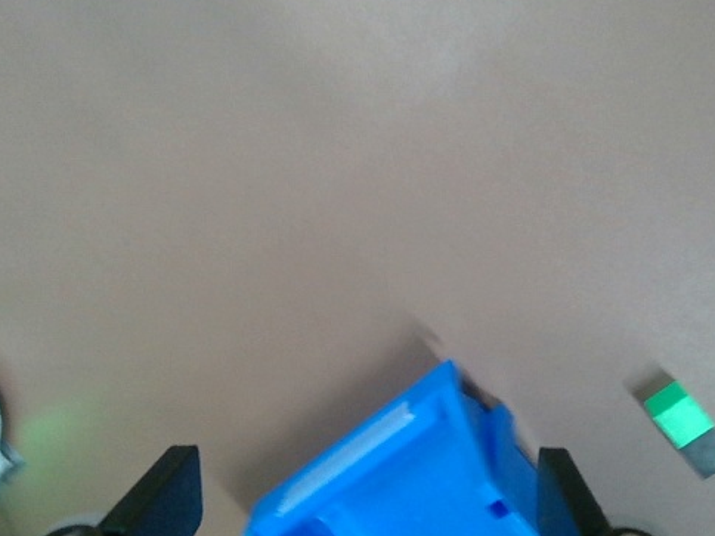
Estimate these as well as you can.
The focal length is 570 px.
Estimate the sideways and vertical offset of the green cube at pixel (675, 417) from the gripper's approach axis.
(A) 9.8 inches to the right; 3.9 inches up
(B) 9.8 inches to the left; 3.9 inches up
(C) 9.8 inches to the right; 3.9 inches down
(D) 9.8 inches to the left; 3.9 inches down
(C)
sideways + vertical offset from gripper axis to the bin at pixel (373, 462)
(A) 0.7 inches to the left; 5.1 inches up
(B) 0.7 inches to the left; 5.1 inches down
(B)
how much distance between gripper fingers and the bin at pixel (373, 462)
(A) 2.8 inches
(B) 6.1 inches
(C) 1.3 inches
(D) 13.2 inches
(D)
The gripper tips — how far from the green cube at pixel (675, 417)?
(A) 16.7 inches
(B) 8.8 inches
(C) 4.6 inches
(A)
